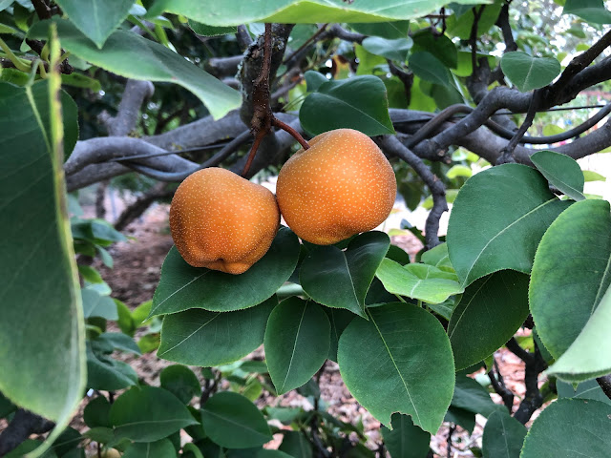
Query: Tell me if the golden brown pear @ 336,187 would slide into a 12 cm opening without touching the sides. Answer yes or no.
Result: yes
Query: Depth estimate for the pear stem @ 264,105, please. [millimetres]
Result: 383 mm
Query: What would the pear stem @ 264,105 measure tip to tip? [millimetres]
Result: 96 mm
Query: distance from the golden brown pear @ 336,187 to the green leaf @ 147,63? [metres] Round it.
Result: 0.14 m
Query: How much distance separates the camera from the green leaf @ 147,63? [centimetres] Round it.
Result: 29 cm
